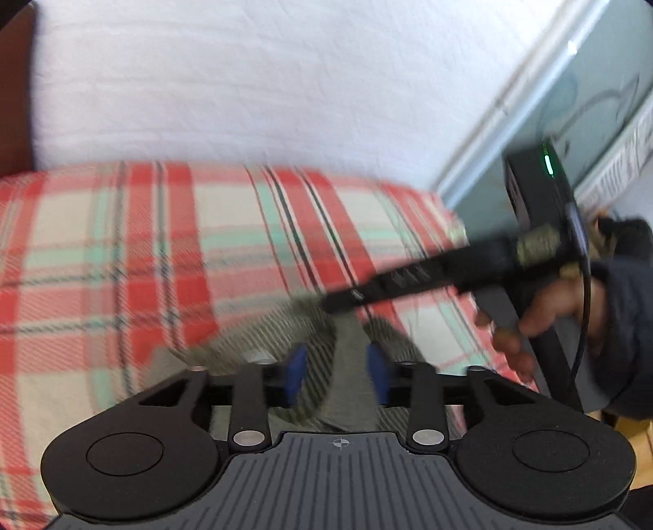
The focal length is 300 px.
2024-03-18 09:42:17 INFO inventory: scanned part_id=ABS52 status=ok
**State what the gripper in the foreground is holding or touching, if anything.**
The gripper's fingers appear to be touching a crumpled grey-green cloth.

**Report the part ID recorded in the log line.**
ABS52

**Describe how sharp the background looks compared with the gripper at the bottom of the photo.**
Background is softer and blurrier

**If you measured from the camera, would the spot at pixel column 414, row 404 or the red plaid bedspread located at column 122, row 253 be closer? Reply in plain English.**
Going with the spot at pixel column 414, row 404.

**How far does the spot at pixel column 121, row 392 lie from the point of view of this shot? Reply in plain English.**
Depth: 18.4 centimetres.

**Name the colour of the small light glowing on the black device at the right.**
The small light is green.

